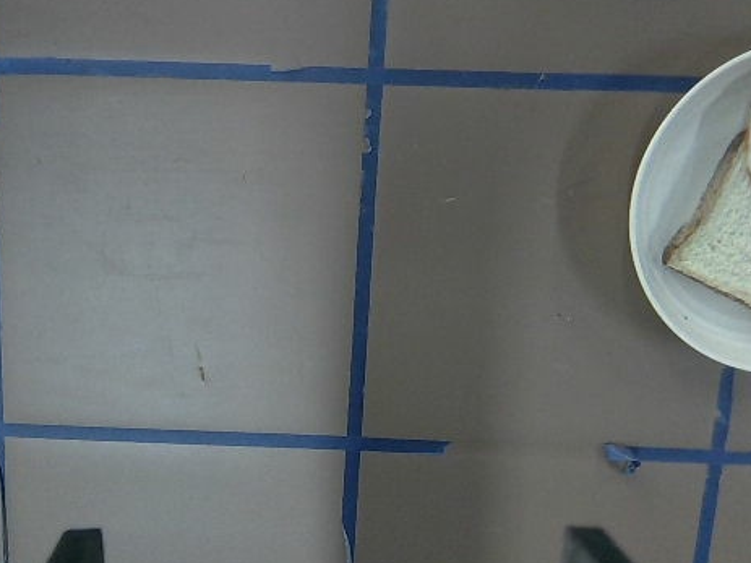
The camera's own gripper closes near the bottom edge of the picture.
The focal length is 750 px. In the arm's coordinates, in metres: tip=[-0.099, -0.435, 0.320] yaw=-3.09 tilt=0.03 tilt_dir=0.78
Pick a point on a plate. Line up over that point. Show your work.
Plate: pixel (698, 128)
Where the gripper would land: (301, 297)
Error right in the image ≈ 0.244 m
Error up in the image ≈ 0.104 m
Image right, in the arm's axes = (cos(yaw), sin(yaw)) = (cos(-3.09), sin(-3.09)) = (-0.999, -0.052)
Image up, in the arm's axes = (-sin(yaw), cos(yaw)) = (0.052, -0.999)
Move = error right × image right + error up × image up = 0.244 × (-0.999, -0.052) + 0.104 × (0.052, -0.999) = (-0.238, -0.117) m
New position = tip + move = (-0.099, -0.435) + (-0.238, -0.117) = (-0.337, -0.552) m
Distance to move = √((-0.238)² + (-0.117)²) = 0.265 m
Lined up to begin with (within 0.02 m)? 0.265 ≥ 0.02, so no
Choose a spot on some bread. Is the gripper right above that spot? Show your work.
Bread: pixel (727, 249)
Where the gripper would land: (301, 297)
Error right in the image ≈ 0.257 m
Error up in the image ≈ 0.031 m
Image right, in the arm's axes = (cos(yaw), sin(yaw)) = (cos(-3.09), sin(-3.09)) = (-0.999, -0.052)
Image up, in the arm's axes = (-sin(yaw), cos(yaw)) = (0.052, -0.999)
Move = error right × image right + error up × image up = 0.257 × (-0.999, -0.052) + 0.031 × (0.052, -0.999) = (-0.255, -0.044) m
New position = tip + move = (-0.099, -0.435) + (-0.255, -0.044) = (-0.354, -0.479) m
Distance to move = √((-0.255)² + (-0.044)²) = 0.259 m
Lined up (within 0.02 m)? 0.259 ≥ 0.02, so no
